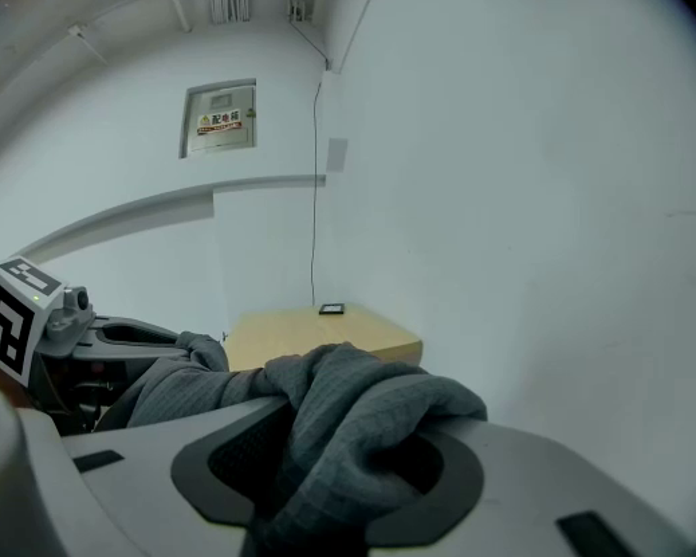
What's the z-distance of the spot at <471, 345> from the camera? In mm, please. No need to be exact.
413 mm

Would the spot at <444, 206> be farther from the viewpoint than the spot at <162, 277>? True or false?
False

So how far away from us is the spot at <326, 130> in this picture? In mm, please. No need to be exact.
981 mm

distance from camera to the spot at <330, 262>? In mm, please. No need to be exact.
1206 mm

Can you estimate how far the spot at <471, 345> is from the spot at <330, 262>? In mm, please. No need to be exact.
917 mm

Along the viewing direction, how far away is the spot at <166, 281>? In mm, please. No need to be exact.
998 mm

